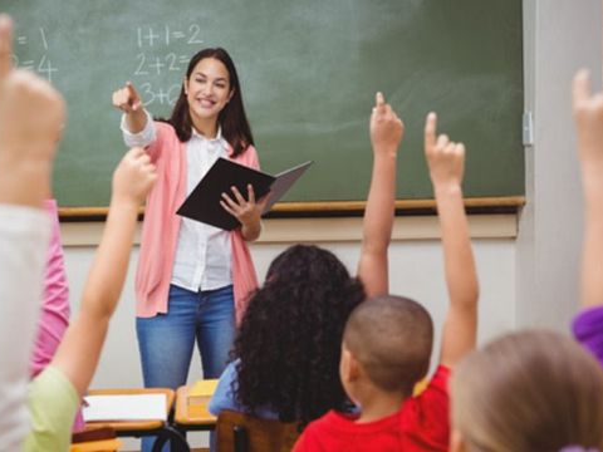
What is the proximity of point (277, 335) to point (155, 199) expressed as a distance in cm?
133

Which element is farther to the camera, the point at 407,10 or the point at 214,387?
the point at 407,10

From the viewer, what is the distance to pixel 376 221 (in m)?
2.23

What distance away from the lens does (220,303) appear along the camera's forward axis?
10.5 feet

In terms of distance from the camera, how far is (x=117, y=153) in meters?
3.94

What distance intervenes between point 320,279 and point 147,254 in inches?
49.9

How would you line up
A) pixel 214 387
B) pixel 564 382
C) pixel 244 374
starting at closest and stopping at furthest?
pixel 564 382 → pixel 244 374 → pixel 214 387

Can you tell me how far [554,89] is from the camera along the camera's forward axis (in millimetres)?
3731

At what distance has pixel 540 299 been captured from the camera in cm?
379

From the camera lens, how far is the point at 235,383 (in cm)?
212

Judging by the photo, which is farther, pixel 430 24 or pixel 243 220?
pixel 430 24

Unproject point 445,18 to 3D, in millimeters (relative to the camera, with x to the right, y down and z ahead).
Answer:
(556, -804, 3904)

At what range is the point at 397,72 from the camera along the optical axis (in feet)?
12.9

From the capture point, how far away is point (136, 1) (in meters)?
3.89

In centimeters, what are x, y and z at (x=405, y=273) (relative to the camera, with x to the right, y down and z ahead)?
(41, 19, 402)

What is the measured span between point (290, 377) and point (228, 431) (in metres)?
0.20

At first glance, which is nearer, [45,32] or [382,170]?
[382,170]

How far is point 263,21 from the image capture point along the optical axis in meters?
3.91

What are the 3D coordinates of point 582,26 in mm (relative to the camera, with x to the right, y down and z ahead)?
(1022, -725, 3681)

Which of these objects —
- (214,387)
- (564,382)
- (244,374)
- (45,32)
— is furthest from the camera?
(45,32)

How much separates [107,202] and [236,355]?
1957 mm

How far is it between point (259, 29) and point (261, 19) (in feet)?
0.13

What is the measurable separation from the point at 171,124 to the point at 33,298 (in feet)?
7.98
